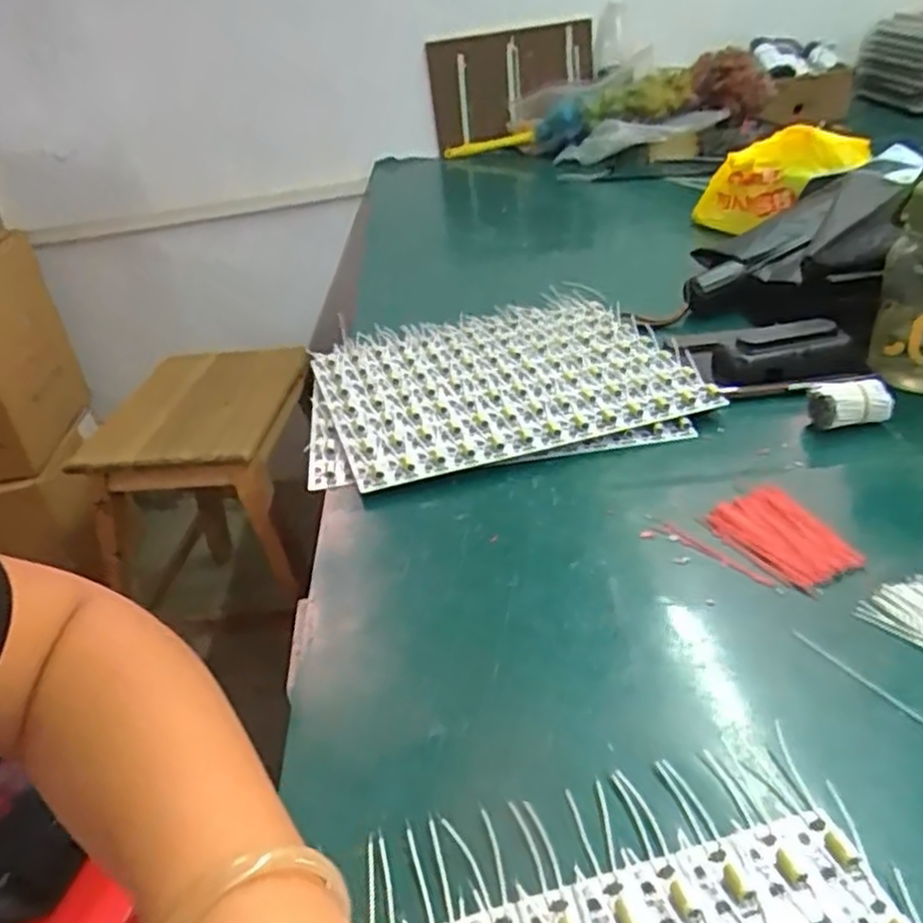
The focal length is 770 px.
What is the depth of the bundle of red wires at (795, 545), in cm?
46.5
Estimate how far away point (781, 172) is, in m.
0.87
